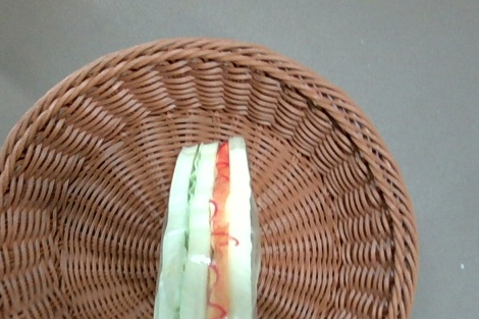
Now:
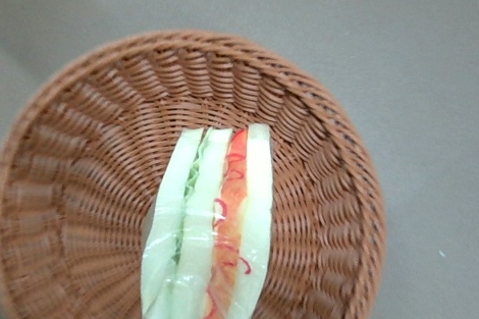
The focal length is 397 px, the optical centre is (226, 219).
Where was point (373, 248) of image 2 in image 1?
[405, 266]
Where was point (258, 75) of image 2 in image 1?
[279, 87]
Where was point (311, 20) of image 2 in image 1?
[325, 26]
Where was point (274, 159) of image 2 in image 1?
[292, 174]
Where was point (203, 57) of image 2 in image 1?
[219, 67]
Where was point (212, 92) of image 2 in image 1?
[224, 104]
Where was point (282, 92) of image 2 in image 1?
[305, 104]
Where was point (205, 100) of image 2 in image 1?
[216, 112]
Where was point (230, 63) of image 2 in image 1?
[249, 74]
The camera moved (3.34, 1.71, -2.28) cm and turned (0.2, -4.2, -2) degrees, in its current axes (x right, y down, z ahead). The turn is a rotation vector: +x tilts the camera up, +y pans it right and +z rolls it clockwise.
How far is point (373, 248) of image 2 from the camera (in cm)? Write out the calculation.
Match in image 1: (405, 266)
Lens distortion: small
Corrected for the turn = (405, 266) rotated by (-0.2, 4.2, 2) degrees = (439, 276)
Disparity in x = 439 - 373 = 66 px
Pixels from centre = 439 - 226 = 213 px
Depth = (focal length * move right - pixels from centre * move ahead) / disparity = (397 * 3.34 - 213 * (-2.28)) / 66 = (1325.98 - (-485.64)) / 66 = 1811.62 / 66 = 27.4 cm
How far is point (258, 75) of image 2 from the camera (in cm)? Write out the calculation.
Match in image 1: (279, 87)
Lens distortion: small
Corrected for the turn = (279, 87) rotated by (-0.2, 4.2, 2) degrees = (314, 89)
Disparity in x = 314 - 258 = 56 px
Pixels from centre = 314 - 226 = 88 px
Depth = (focal length * move right - pixels from centre * move ahead) / disparity = (397 * 3.34 - 88 * (-2.28)) / 56 = (1325.98 - (-200.64)) / 56 = 1526.62 / 56 = 27.3 cm
